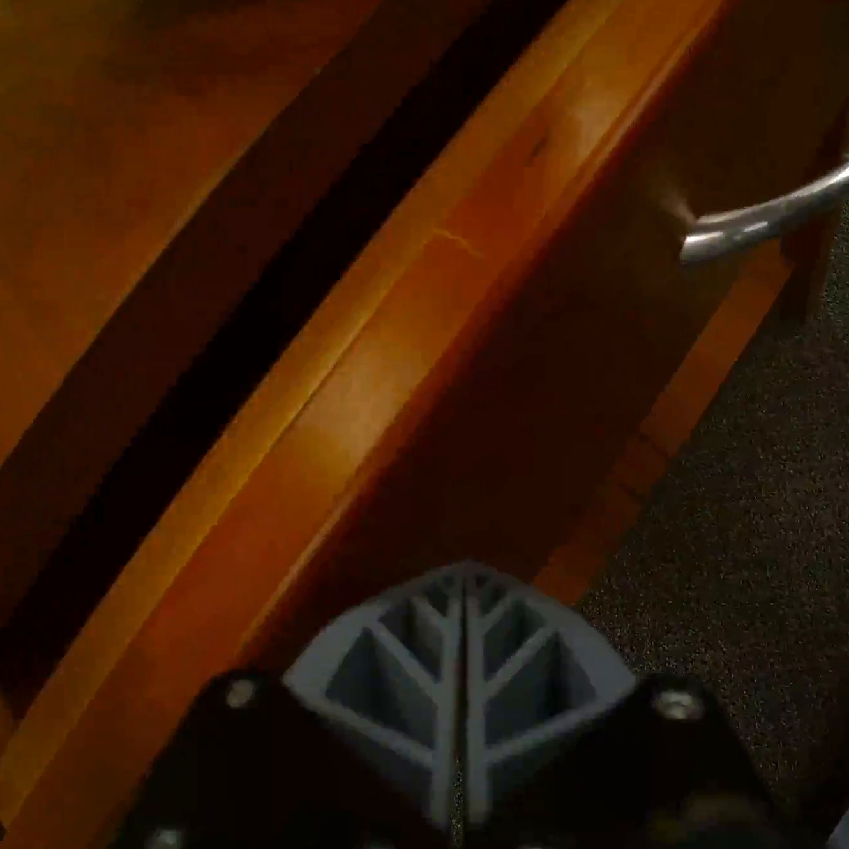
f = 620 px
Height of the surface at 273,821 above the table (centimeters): 0.0
